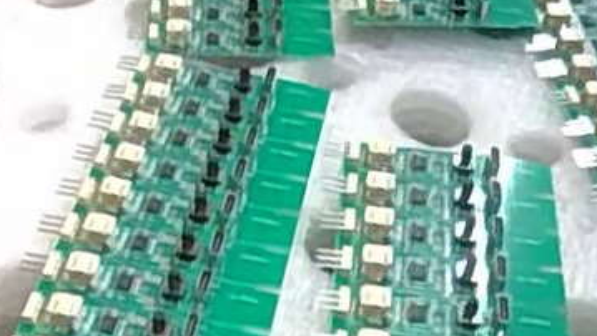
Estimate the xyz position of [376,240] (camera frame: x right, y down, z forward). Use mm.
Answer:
(21, 20, 293)

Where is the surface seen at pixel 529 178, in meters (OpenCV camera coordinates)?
(0.069, 0.003, 0.319)

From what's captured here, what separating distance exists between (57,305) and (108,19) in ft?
0.419

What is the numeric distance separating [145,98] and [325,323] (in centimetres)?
9.9

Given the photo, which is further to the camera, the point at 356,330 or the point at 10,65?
the point at 10,65

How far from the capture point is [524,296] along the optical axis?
0.289 m

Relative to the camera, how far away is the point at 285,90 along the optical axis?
344 mm

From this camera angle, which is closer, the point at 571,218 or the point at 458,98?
the point at 571,218

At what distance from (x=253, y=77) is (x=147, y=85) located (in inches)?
1.33

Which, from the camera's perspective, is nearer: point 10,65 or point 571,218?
point 571,218

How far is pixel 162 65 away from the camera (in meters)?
0.343

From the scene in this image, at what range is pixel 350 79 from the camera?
0.355 metres

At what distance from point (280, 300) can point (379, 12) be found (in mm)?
119

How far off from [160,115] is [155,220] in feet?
0.138

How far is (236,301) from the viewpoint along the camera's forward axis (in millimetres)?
284

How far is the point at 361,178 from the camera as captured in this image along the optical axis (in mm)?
311

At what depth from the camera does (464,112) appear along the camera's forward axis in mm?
344

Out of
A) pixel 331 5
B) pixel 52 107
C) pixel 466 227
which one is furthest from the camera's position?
pixel 331 5

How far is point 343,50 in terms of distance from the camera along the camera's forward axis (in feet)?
1.185

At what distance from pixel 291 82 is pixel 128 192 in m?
0.070

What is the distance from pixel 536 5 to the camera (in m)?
0.377

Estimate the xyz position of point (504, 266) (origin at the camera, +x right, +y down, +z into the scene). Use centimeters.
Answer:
(5.6, 2.7, 29.1)

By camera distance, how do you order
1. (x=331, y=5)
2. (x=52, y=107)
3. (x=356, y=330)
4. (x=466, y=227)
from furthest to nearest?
(x=331, y=5) → (x=52, y=107) → (x=466, y=227) → (x=356, y=330)
